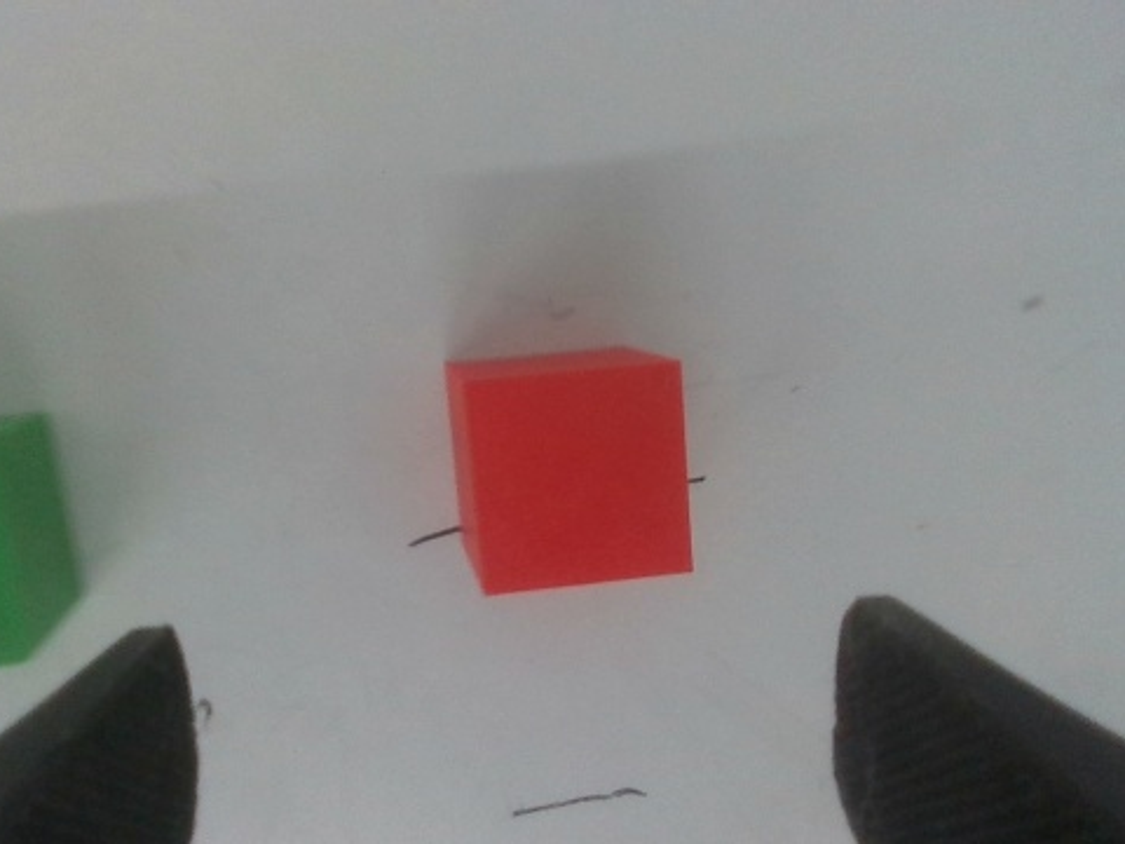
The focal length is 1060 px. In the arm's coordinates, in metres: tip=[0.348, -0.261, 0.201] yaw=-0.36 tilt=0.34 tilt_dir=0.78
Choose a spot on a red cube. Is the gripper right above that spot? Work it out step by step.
Red cube: at (568, 470)
Where the gripper would land: (428, 495)
Error right in the image ≈ 0.023 m
Error up in the image ≈ 0.013 m
Image right, in the arm's axes = (cos(yaw), sin(yaw)) = (cos(-0.36), sin(-0.36)) = (0.936, -0.352)
Image up, in the arm's axes = (-sin(yaw), cos(yaw)) = (0.352, 0.936)
Move = error right * image right + error up * image up = 0.023 * (0.936, -0.352) + 0.013 * (0.352, 0.936) = (0.026, 0.004) m
Target = tip + move = (0.348, -0.261) + (0.026, 0.004) = (0.374, -0.257) m
Length of the move = sqrt(0.026^2 + 0.004^2) = 0.026 m
Lined up (within 0.02 m)? 0.026 >= 0.02, so no
